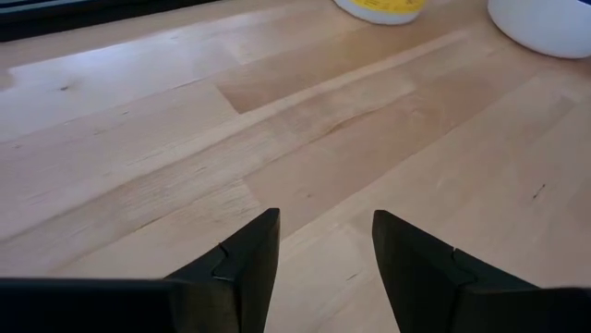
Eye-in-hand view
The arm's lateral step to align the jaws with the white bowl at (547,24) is 23.4 centimeters right.
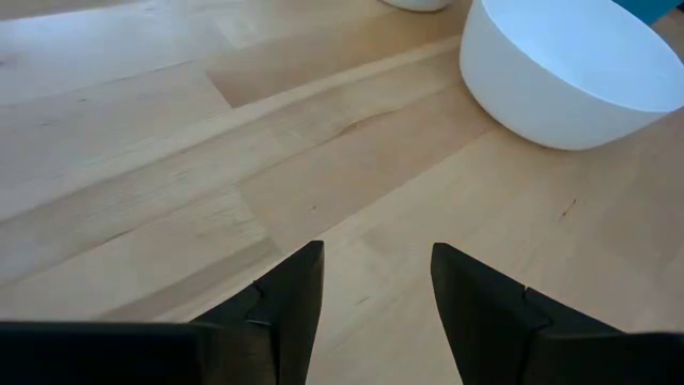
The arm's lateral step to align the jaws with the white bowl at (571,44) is 18.5 centimeters right.
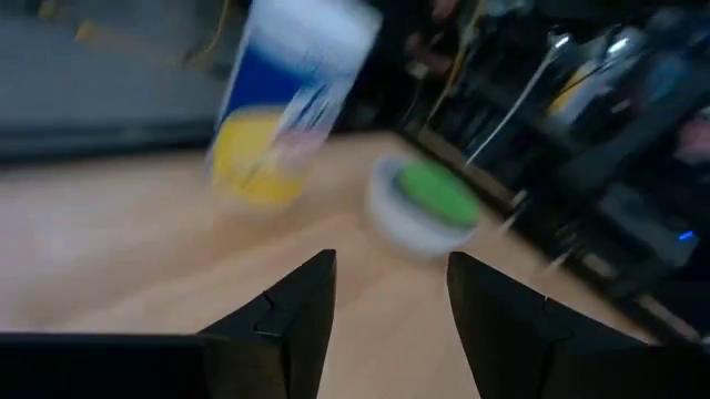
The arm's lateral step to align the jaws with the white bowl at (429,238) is 7.1 centimeters right.
